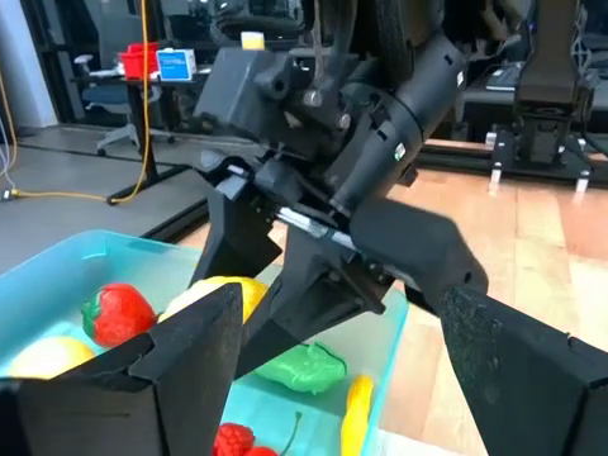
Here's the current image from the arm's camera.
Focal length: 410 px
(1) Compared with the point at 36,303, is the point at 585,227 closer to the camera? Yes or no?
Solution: no
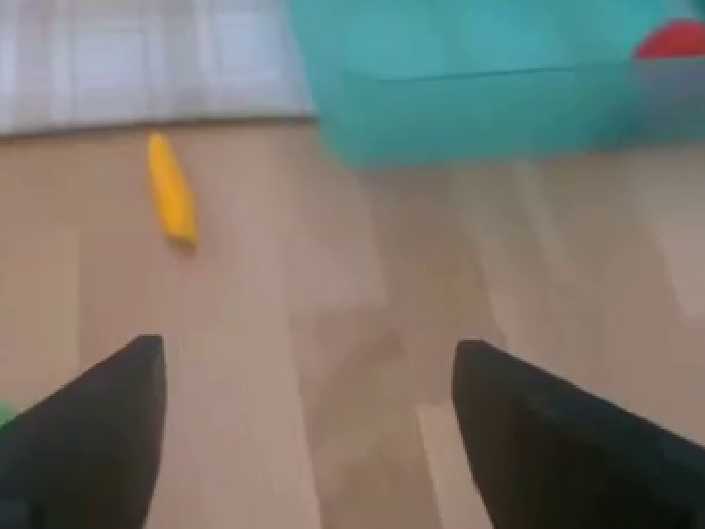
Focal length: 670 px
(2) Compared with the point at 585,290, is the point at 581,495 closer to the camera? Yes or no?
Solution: yes
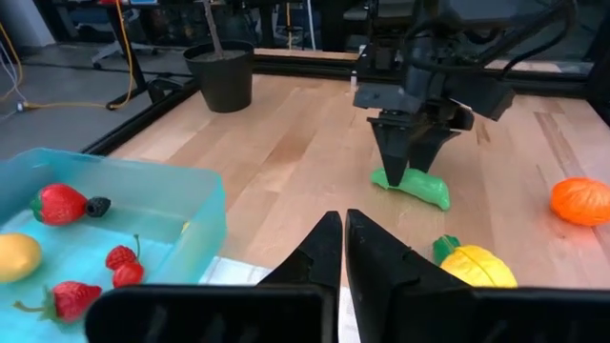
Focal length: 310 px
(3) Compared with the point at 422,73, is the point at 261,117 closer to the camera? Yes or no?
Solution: no
